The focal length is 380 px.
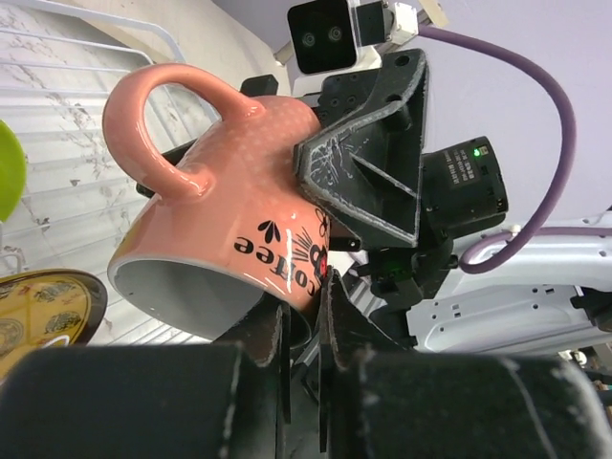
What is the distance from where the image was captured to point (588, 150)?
62.2 centimetres

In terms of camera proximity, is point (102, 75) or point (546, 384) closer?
point (546, 384)

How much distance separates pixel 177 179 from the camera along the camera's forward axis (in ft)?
0.342

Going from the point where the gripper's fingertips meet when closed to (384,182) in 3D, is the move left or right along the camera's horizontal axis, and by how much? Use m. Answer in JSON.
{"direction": "right", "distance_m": 0.033}

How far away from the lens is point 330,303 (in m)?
0.104

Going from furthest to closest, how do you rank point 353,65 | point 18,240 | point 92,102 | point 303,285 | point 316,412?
1. point 316,412
2. point 92,102
3. point 18,240
4. point 353,65
5. point 303,285

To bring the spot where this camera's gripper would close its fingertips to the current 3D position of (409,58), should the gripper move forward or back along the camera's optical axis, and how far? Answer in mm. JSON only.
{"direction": "forward", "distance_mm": 36}

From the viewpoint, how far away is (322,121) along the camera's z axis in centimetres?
20.7

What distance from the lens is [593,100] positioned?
59.6cm

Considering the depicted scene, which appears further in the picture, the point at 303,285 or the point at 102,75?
the point at 102,75

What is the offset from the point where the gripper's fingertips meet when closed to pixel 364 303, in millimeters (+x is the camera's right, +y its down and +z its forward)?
(105, 122, 577)

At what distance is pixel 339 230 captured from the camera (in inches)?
7.50

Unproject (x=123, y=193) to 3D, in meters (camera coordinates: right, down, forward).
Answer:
(-0.213, -0.043, 0.424)

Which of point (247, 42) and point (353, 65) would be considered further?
point (247, 42)

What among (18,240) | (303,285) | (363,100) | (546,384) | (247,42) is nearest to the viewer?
(546,384)

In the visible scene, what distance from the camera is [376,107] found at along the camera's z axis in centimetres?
16.1

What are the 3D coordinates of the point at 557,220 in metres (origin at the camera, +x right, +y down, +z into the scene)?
(0.226, -0.010, 0.340)

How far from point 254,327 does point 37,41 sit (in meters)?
0.502

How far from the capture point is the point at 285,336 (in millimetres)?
101

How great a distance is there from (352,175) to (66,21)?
1.656 ft

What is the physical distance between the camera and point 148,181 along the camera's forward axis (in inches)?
3.98

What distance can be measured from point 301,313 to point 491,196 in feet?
0.603

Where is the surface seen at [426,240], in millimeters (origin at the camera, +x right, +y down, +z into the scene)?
(91, 8, 298)

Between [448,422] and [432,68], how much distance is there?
727 mm

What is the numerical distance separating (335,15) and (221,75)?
0.371m

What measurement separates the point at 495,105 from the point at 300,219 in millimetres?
654

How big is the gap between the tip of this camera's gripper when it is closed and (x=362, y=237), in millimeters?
29
